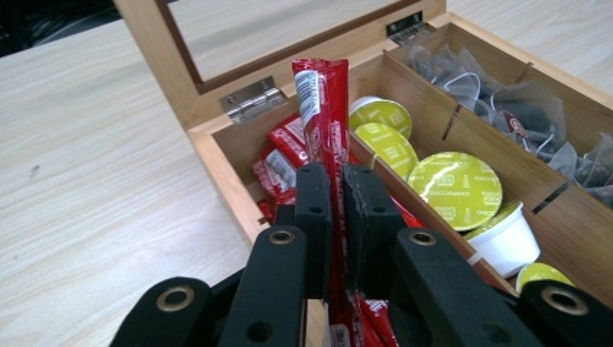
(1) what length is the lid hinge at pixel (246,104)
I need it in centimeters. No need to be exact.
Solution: 4 cm
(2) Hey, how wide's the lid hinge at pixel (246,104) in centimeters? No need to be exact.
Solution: 2 cm
